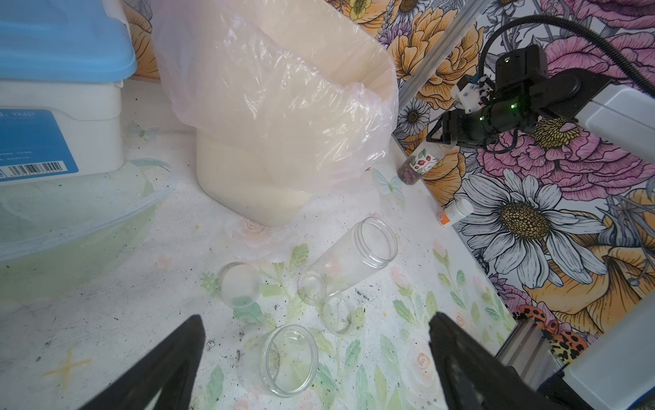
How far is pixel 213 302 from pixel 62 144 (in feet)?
0.790

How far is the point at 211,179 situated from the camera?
1.116 feet

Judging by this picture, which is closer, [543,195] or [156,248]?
[156,248]

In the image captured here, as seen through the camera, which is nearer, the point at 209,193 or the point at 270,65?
the point at 270,65

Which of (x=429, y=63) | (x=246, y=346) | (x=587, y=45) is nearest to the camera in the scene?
(x=246, y=346)

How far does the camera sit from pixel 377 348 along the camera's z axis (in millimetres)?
375

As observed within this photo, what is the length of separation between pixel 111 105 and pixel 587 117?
63.0 cm

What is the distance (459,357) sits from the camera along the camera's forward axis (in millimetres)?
78

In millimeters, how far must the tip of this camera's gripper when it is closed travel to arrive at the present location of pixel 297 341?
272

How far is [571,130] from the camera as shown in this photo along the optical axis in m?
0.530

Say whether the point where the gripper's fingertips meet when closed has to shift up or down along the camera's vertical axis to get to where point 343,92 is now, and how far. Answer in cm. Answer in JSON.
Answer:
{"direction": "up", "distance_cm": 13.3}

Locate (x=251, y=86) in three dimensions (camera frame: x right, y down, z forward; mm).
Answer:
(-57, -87, 192)

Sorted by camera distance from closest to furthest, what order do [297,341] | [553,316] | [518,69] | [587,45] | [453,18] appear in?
1. [297,341]
2. [518,69]
3. [587,45]
4. [553,316]
5. [453,18]

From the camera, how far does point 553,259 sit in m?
0.577

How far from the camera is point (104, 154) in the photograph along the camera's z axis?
0.296m

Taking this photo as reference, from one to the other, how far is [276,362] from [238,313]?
0.256ft

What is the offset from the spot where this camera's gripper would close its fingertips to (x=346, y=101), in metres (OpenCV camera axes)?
(0.021, -0.125, 0.094)

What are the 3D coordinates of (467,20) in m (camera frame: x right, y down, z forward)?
(0.428, -0.482, 0.665)

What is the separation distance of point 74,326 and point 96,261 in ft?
0.214

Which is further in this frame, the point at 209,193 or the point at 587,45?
the point at 587,45

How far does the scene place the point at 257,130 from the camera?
21.3 cm

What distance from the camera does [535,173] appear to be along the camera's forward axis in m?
0.588

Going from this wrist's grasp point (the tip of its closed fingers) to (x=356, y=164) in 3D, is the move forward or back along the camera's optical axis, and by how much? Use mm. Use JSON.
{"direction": "forward", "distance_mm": 127}

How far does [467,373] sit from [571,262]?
73.8 cm

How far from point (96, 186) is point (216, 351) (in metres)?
0.262

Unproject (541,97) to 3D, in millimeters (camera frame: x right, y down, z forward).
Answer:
(367, -157, 381)

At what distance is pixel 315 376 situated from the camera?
313 millimetres
